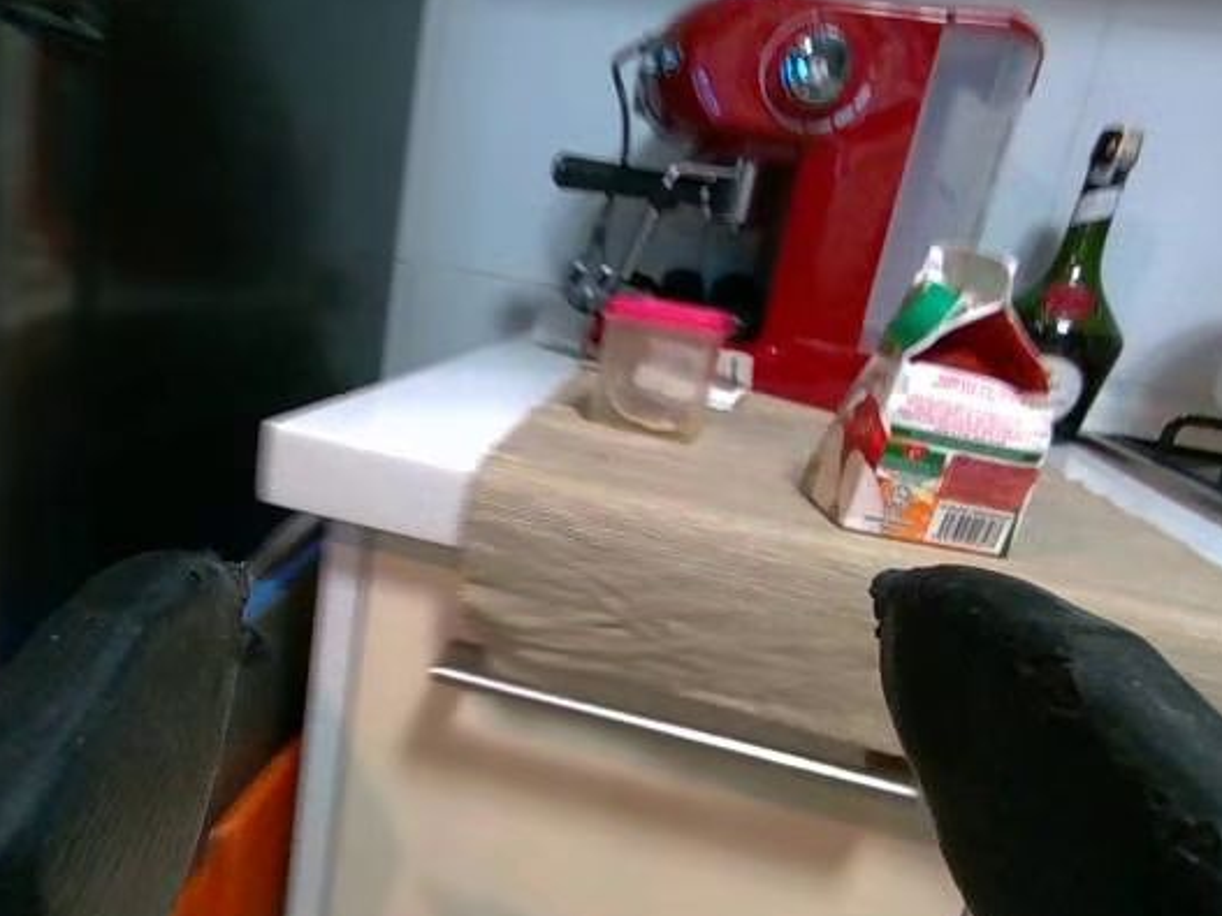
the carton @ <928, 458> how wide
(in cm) Just about 7 centimetres.
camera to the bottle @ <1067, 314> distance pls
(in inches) 28 inches or so.
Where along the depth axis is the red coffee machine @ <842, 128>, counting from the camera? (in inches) 25 inches or so.
